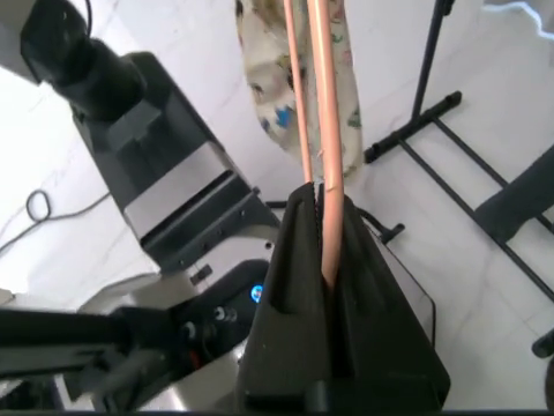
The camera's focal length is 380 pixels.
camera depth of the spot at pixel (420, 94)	108.7 centimetres.
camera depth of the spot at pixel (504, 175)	113.6 centimetres.
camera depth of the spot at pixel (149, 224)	44.7 centimetres.
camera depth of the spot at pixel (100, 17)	170.2 centimetres.
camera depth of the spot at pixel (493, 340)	97.4 centimetres.
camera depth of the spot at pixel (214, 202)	44.8 centimetres.
